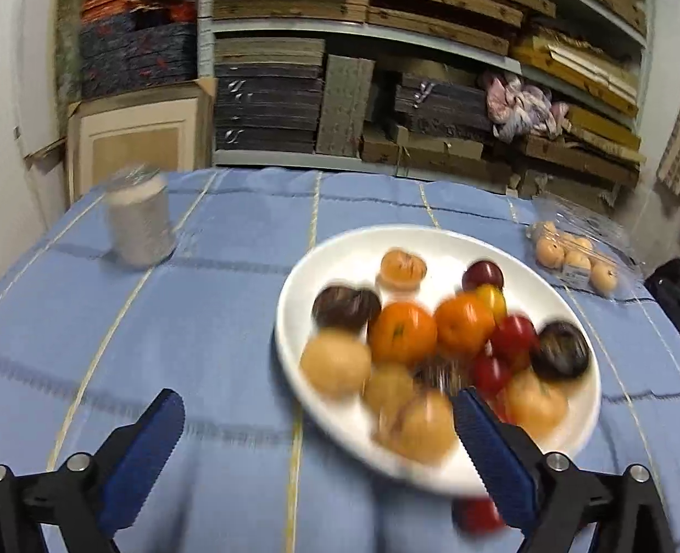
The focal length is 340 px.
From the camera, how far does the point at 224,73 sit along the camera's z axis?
1022 millimetres

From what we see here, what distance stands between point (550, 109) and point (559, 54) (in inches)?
9.92

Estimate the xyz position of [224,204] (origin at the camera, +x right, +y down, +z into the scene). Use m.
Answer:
(-0.147, -0.094, 0.410)

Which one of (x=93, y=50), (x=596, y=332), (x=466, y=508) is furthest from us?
(x=93, y=50)

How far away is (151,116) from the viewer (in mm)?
980

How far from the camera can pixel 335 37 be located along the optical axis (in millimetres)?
1012

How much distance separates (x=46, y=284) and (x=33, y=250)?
88mm

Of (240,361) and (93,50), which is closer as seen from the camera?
(240,361)

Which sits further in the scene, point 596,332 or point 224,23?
point 224,23

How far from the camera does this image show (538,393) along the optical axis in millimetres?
179

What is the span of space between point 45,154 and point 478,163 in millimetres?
1738

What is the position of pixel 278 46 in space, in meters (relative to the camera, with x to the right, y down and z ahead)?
(-0.204, -0.821, 0.987)

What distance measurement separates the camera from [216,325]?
0.821 feet

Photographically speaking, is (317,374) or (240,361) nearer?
(317,374)

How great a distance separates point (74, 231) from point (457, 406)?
0.44m

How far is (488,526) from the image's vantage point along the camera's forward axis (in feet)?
0.42

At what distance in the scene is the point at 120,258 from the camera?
295mm

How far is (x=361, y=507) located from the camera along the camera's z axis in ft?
0.51

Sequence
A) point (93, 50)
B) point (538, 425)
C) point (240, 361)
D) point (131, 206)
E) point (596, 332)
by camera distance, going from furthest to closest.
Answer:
1. point (93, 50)
2. point (596, 332)
3. point (131, 206)
4. point (240, 361)
5. point (538, 425)

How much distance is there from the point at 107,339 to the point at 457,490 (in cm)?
26.4

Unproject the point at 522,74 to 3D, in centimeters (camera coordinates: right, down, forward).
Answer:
(72.3, -79.6, 100.8)

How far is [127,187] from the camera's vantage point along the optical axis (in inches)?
9.85

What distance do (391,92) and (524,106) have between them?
0.52 metres
